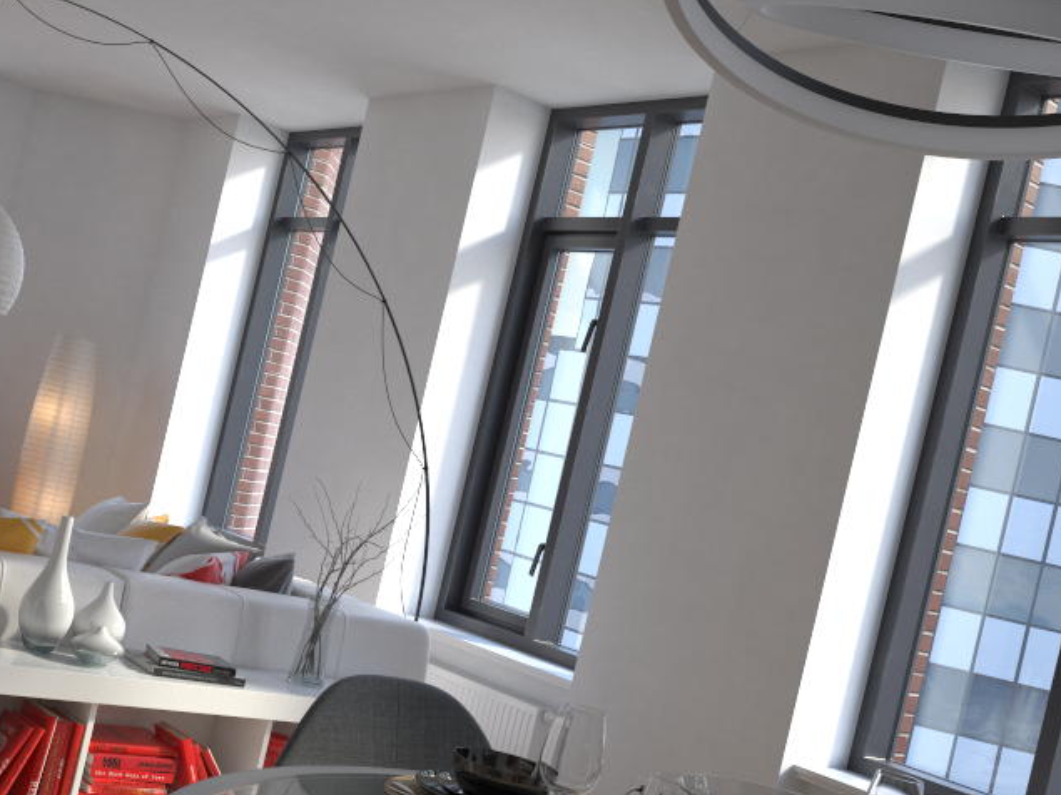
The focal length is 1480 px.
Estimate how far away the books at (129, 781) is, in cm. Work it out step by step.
Edges: (81, 781), (167, 786)
Physical size ≈ 25.5 cm
Size in pixels = √((167 − 81)² + (786 − 781)²) = 86 px
Depth = focal length × physical size ÷ size in pixels = 1480 × 25.5 ÷ 86 = 438.8 cm
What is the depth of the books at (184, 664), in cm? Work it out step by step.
Edges: (127, 660), (245, 678)
Physical size ≈ 36.0 cm
Size in pixels = √((245 − 127)² + (678 − 660)²) = 119 px
Depth = focal length × physical size ÷ size in pixels = 1480 × 36.0 ÷ 119 = 447.7 cm
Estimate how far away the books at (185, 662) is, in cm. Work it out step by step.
Edges: (144, 653), (235, 671)
Physical size ≈ 27.9 cm
Size in pixels = √((235 − 144)² + (671 − 653)²) = 93 px
Depth = focal length × physical size ÷ size in pixels = 1480 × 27.9 ÷ 93 = 444.0 cm
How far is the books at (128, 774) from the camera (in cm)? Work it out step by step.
Edges: (82, 773), (173, 779)
Physical size ≈ 26.9 cm
Size in pixels = √((173 − 82)² + (779 − 773)²) = 91 px
Depth = focal length × physical size ÷ size in pixels = 1480 × 26.9 ÷ 91 = 437.5 cm
